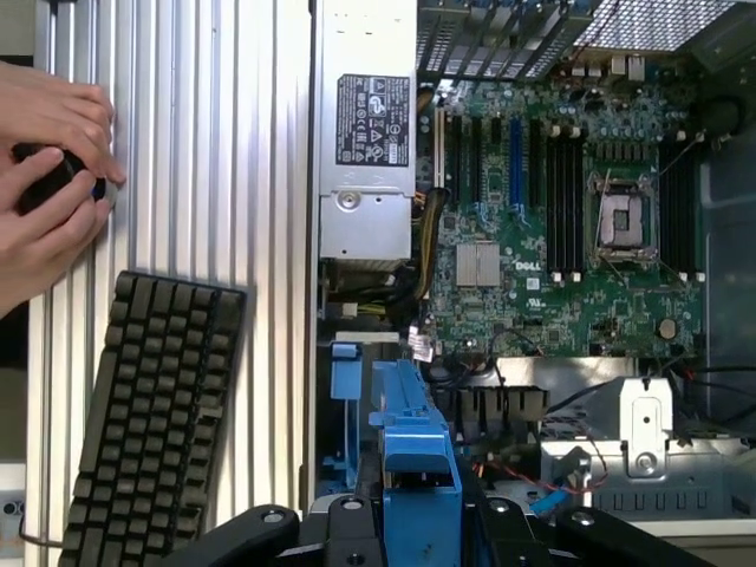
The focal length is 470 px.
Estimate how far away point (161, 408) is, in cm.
43.9
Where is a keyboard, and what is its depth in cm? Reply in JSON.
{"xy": [167, 371], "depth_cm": 44.4}
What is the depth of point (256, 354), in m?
0.476
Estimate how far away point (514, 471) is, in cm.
40.4
